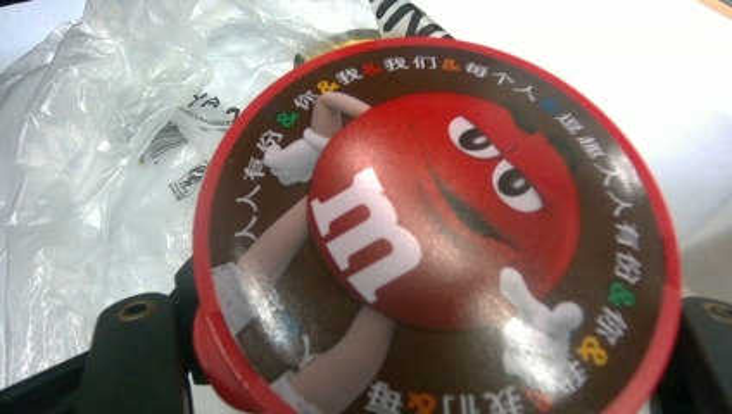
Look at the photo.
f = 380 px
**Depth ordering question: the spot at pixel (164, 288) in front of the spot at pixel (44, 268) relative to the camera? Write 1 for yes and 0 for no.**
0

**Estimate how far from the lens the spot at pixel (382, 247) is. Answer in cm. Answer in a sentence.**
The depth is 4.4 centimetres.

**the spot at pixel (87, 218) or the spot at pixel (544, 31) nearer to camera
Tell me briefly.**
The spot at pixel (87, 218).

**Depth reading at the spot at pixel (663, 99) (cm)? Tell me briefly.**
23.3 centimetres, roughly.

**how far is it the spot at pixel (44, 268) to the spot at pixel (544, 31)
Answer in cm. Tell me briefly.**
About 30.3 centimetres.

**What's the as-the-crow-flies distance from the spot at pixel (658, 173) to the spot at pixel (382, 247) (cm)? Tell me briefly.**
Around 22.9 centimetres.

